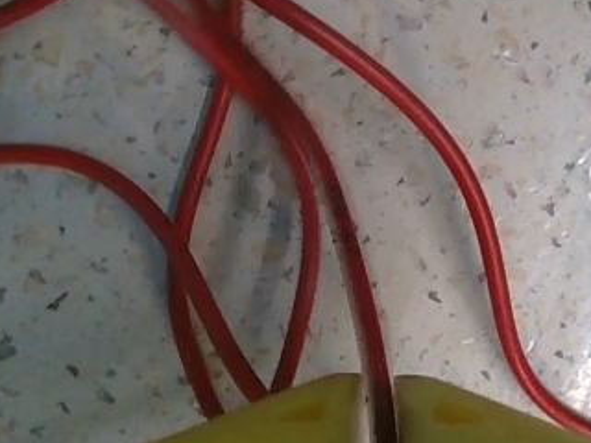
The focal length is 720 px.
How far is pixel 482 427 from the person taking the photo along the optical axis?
76mm

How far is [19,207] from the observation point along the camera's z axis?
0.409 ft

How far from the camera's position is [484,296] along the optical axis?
124mm

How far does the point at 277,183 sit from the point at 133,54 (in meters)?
0.032

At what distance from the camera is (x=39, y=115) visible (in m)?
0.122

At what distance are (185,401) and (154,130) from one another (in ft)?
0.154

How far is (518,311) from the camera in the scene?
0.124 m

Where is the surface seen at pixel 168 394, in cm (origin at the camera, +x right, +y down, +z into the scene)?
(-2.1, 2.9, 12.9)

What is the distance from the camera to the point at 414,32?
0.384ft

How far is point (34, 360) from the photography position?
0.423ft

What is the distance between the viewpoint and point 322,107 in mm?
120

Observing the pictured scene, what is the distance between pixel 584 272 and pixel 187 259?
0.224 feet

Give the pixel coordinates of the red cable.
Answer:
[484,227]

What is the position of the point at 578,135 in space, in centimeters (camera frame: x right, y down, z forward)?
(4.9, -1.5, 11.9)

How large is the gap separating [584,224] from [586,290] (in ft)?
0.039
